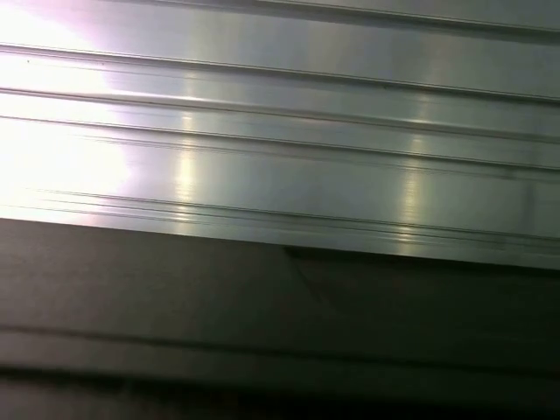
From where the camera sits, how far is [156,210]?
22.1 centimetres

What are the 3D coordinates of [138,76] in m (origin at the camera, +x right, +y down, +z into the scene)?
(-0.080, -0.079, 0.197)

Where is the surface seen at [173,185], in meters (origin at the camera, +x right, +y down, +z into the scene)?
(-0.066, -0.019, 0.217)

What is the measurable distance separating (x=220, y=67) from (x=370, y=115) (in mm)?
91

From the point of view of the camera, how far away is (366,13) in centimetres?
19.1

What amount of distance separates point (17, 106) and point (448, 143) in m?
0.26

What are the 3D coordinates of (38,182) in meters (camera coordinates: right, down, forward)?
(-0.152, -0.021, 0.216)

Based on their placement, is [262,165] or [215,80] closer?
[215,80]

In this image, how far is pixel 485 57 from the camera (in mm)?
193

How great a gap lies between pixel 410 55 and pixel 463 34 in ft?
0.10

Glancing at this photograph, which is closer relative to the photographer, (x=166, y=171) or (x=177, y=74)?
(x=177, y=74)

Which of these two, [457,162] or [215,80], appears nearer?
[215,80]

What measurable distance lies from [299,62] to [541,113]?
0.14m

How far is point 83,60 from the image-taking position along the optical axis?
195mm

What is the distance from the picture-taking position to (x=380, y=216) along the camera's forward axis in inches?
8.95

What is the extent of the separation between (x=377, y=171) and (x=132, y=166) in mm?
154

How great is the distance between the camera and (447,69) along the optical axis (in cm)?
19.4

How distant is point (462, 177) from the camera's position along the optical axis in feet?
0.73

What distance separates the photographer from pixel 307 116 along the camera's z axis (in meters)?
0.20

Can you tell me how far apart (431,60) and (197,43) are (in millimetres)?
132

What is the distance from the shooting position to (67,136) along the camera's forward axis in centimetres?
21.3
